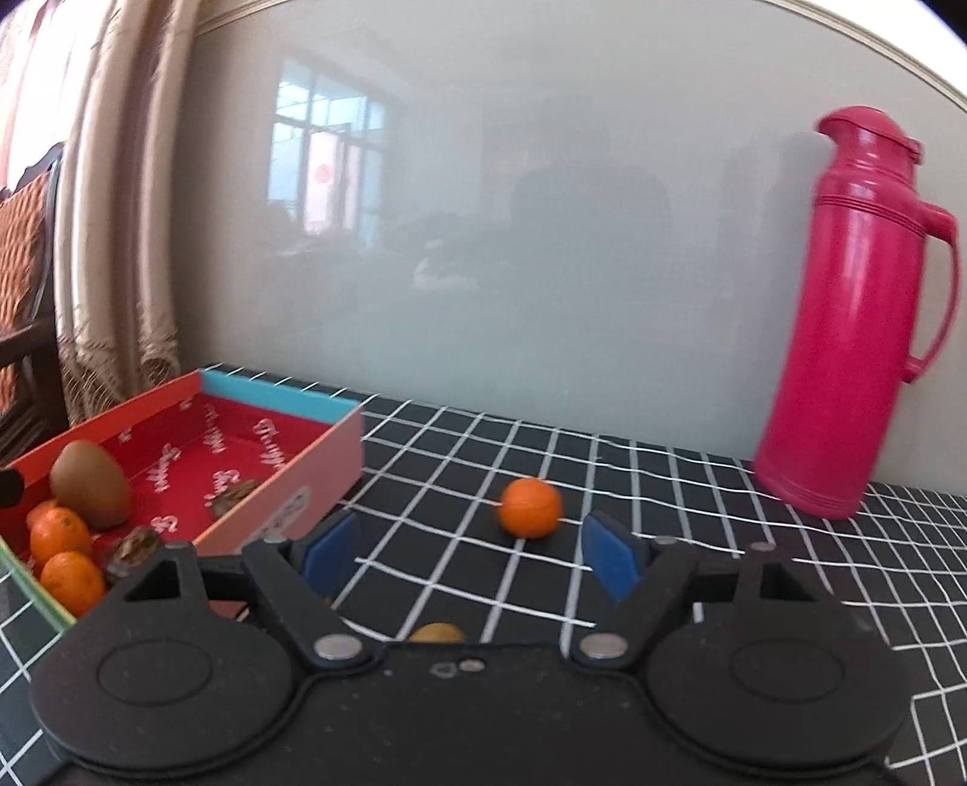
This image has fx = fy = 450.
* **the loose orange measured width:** 41 mm
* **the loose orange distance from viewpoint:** 269 mm
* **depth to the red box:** 220 mm
